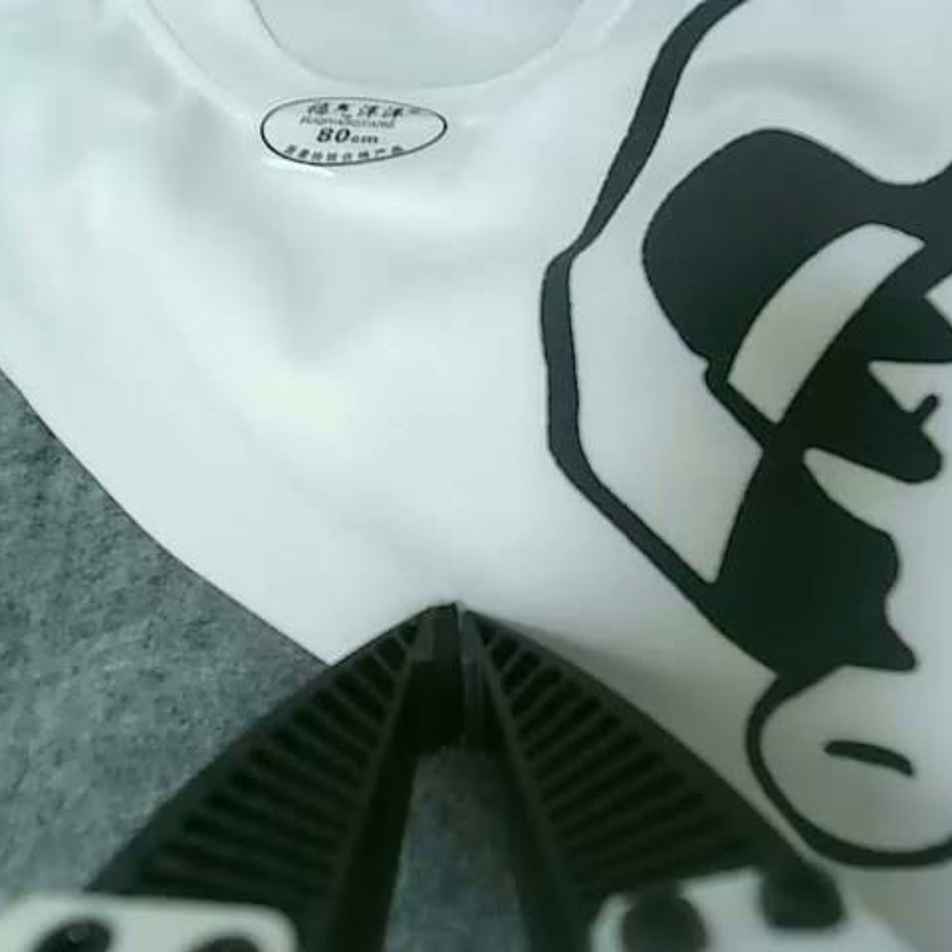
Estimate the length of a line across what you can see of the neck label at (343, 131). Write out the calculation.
True size ≈ 3.2 cm
Edges: (260, 131), (443, 131)
Apparent size = 443 − 260 = 183 px
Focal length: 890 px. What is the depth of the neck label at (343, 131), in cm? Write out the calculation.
Depth = focal length × true size ÷ apparent size = 890 × 3.2 ÷ 183 = 15.6 cm
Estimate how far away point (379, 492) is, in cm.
14.0
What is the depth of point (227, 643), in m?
0.147
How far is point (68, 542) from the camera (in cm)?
15.1
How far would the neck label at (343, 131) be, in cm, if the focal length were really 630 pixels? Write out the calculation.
Depth = focal length × true size ÷ apparent size = 630 × 3.2 ÷ 183 = 11.0 cm
